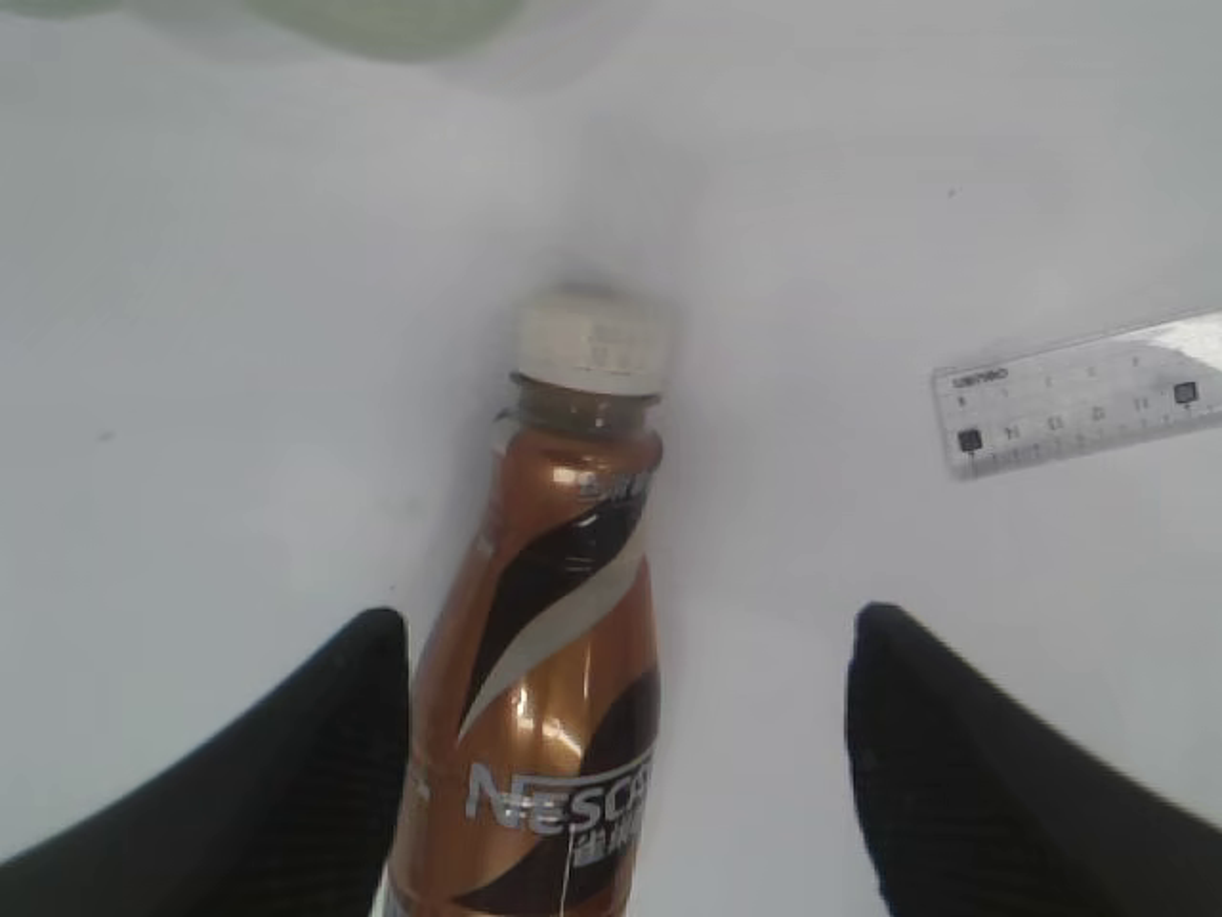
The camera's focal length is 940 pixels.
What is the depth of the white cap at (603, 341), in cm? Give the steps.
Actual size: about 3.1 cm
Opposite edges: (520, 329), (666, 350)
Size in the image = sqrt((666 - 520)^2 + (350 - 329)^2) = 148 px
Depth = focal length * actual size / size in the image = 940 * 3.1 / 148 = 19.7 cm
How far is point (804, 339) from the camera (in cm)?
22.7
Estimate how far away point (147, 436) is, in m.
0.232
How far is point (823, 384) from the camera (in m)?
0.231
